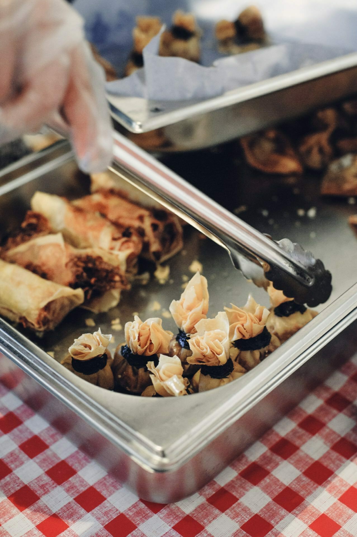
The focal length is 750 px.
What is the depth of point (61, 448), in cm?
50.3
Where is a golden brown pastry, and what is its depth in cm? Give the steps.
Position in the image: (138, 220)
Endpoints: (88, 195), (181, 247)
Size in the image = sqrt((181 - 88)^2 + (247 - 195)^2) = 107 px
Real size: about 8.7 cm
Depth = focal length * real size / size in the image = 750 * 8.7 / 107 = 61.0 cm
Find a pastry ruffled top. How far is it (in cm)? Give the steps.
Position in the image: (191, 304)
Endpoints: (182, 330), (201, 276)
Size in the image = sqrt((201 - 182)^2 + (330 - 276)^2) = 57 px
Real size: about 3.9 cm
Depth = focal length * real size / size in the image = 750 * 3.9 / 57 = 51.3 cm
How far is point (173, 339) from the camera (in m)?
0.50
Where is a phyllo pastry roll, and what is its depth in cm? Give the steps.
Position in the image: (87, 227)
Endpoints: (31, 200), (138, 253)
Size in the image = sqrt((138 - 31)^2 + (253 - 200)^2) = 119 px
Real size: about 9.7 cm
Depth = focal length * real size / size in the image = 750 * 9.7 / 119 = 61.1 cm
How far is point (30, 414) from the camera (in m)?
0.52
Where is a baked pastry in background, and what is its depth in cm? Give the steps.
Position in the image: (271, 152)
Endpoints: (240, 138), (302, 168)
Size in the image = sqrt((302 - 240)^2 + (168 - 138)^2) = 69 px
Real size: about 6.6 cm
Depth = focal length * real size / size in the image = 750 * 6.6 / 69 = 71.7 cm
